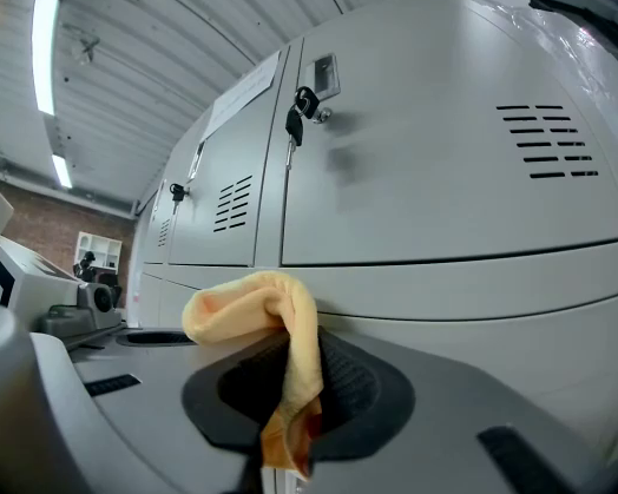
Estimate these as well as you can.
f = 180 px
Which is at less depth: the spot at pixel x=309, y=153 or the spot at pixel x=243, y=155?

The spot at pixel x=309, y=153

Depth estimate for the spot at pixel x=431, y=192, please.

91 millimetres

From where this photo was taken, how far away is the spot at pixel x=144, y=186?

2700 millimetres

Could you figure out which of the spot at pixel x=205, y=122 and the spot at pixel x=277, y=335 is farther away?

The spot at pixel x=205, y=122

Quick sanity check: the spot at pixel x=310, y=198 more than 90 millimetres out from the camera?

Yes

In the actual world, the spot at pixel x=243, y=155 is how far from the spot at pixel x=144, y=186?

4228 millimetres

